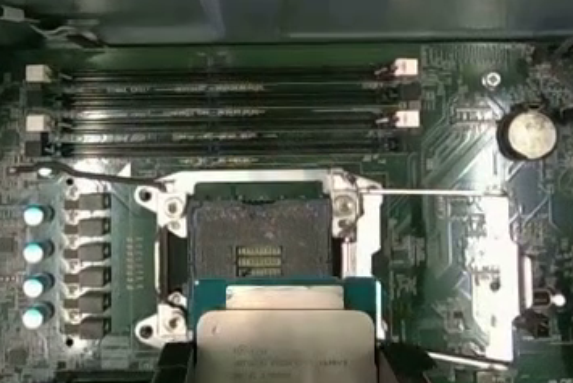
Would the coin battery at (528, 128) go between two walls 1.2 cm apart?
no

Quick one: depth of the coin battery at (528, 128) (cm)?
26.3

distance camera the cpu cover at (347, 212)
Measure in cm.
25.9

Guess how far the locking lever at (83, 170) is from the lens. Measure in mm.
268

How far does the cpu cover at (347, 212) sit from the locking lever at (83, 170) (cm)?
11.1

